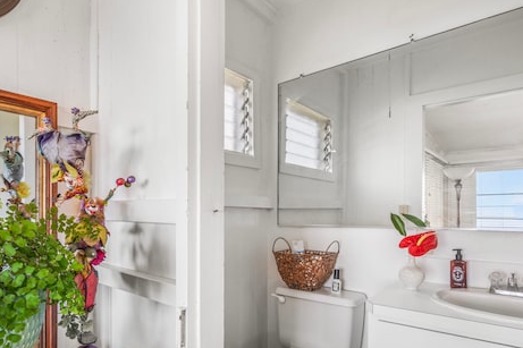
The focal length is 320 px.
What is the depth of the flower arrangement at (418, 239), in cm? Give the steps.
Endpoints: (390, 213), (436, 247)
Physical size ≈ 27.5 cm
Size in pixels = √((436 - 390)² + (247 - 213)²) = 57 px
Distance = focal length · physical size / size in pixels = 320 · 27.5 / 57 = 154.4 cm
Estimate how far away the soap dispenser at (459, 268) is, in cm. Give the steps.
Endpoints: (458, 248), (458, 288)
Physical size ≈ 18.9 cm
Size in pixels = 288 - 248 = 40 px
Distance = focal length · physical size / size in pixels = 320 · 18.9 / 40 = 151.2 cm
